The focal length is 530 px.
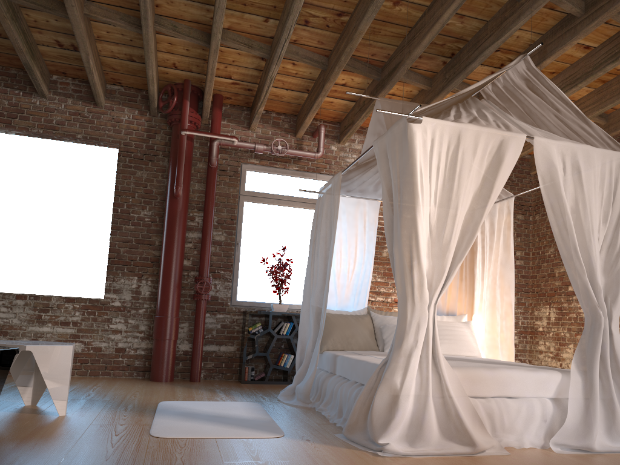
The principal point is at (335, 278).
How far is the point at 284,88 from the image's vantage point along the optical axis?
6132 millimetres

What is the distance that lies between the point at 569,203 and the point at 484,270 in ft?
6.96

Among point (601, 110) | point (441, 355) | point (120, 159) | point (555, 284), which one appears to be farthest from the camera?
point (555, 284)

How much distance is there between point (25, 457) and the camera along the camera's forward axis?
263 centimetres

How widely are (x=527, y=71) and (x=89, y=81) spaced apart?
4.38 m

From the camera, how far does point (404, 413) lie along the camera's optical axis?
316 cm

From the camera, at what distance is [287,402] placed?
479 cm

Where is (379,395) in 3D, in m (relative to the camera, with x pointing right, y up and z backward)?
(0.26, -0.71, -3.26)

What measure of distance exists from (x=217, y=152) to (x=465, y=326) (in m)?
3.42

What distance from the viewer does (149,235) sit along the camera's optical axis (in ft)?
20.5

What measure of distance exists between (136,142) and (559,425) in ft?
17.6

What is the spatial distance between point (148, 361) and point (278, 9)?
3.98 m

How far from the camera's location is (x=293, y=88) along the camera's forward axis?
6.12m

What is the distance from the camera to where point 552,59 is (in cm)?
483

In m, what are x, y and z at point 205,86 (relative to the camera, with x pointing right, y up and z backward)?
(-1.39, 2.02, -5.61)

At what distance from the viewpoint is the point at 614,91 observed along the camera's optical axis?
5600 millimetres

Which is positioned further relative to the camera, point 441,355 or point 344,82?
point 344,82

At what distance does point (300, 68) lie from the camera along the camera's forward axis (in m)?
5.68

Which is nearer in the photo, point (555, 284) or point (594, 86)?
point (594, 86)

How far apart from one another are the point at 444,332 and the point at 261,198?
2.86m

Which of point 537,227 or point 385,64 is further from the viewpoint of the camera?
point 537,227

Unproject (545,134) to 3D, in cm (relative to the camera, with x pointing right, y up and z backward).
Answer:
(149, 104, -383)

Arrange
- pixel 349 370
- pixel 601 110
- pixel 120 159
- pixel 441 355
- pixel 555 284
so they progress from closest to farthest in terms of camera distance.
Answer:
pixel 441 355, pixel 349 370, pixel 601 110, pixel 120 159, pixel 555 284
